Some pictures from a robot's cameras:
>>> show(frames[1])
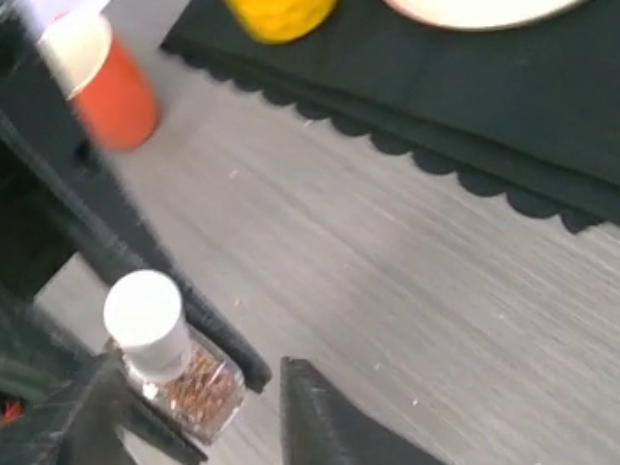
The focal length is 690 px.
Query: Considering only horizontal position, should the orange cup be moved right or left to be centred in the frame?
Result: Right.
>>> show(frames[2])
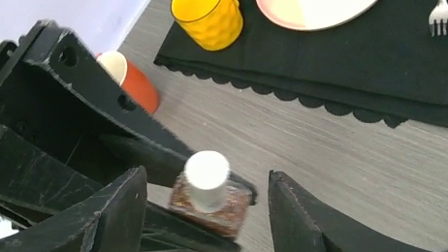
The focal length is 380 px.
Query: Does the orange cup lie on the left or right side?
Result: Left.
